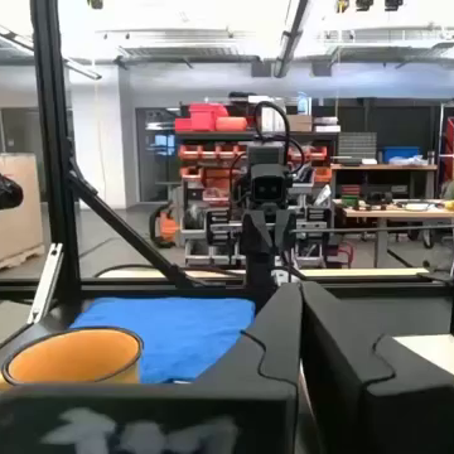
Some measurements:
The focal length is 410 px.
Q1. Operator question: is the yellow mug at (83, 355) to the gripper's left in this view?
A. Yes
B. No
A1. A

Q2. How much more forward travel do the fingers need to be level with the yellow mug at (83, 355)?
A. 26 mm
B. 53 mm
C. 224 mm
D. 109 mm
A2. C

